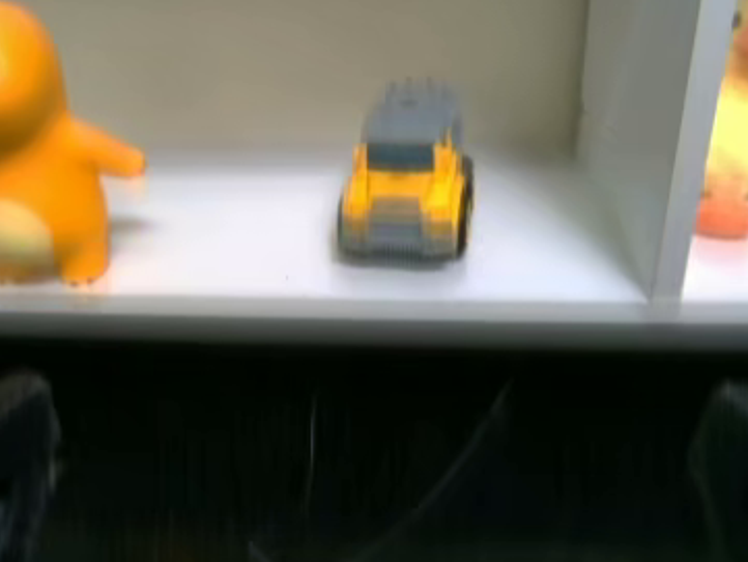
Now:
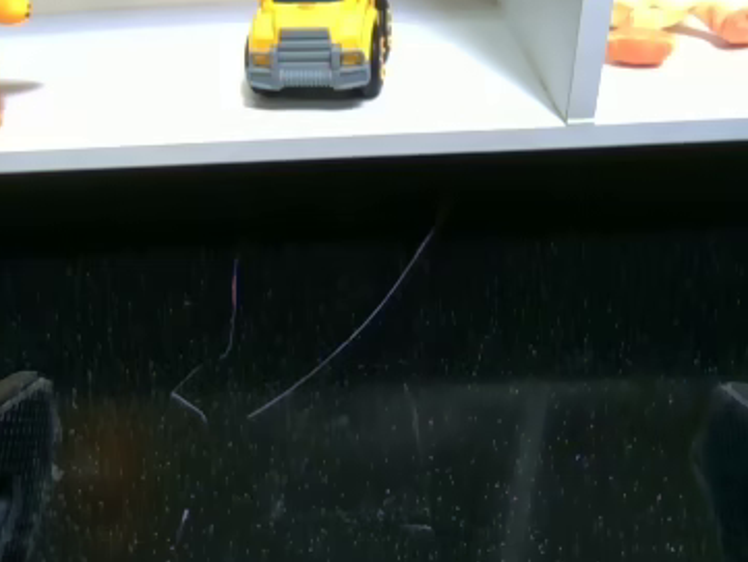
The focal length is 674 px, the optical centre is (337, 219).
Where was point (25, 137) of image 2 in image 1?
[131, 281]
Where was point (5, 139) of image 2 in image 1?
[112, 282]
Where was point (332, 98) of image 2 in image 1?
[418, 260]
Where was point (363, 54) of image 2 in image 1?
[451, 224]
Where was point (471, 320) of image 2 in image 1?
[549, 487]
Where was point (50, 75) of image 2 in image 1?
[154, 217]
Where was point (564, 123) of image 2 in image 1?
[648, 299]
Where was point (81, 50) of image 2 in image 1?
[182, 191]
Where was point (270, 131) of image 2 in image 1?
[356, 290]
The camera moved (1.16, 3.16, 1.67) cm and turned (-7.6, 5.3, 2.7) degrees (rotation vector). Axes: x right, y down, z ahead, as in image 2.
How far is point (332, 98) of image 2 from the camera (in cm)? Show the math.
In image 1: (418, 260)
Lens distortion: small
With the camera's turn undone = (418, 260) rotated by (7.6, -5.3, -2.7) degrees = (355, 168)
Shift in y = 168 − 98 = 70 px
Pixels from centre = 168 − 219 = -51 px
Depth = (focal length × move down − pixels from centre × move ahead) / shift = (674 × 3.16 − (-51) × 1.67) / 70 = (2129.84 − (-85.17)) / 70 = 2215.01 / 70 = 31.6 cm
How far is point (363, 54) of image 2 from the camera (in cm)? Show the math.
In image 1: (451, 224)
Lens distortion: small
With the camera's turn undone = (451, 224) rotated by (7.6, -5.3, -2.7) degrees = (386, 131)
Shift in y = 131 − 54 = 77 px
Pixels from centre = 131 − 219 = -88 px
Depth = (focal length × move down − pixels from centre × move ahead) / shift = (674 × 3.16 − (-88) × 1.67) / 77 = (2129.84 − (-146.96)) / 77 = 2276.8 / 77 = 29.6 cm
